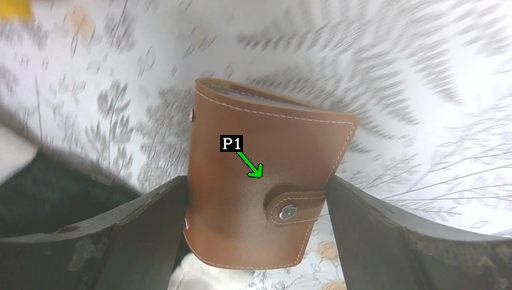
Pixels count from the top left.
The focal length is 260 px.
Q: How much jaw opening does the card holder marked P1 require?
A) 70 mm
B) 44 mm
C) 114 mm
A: A
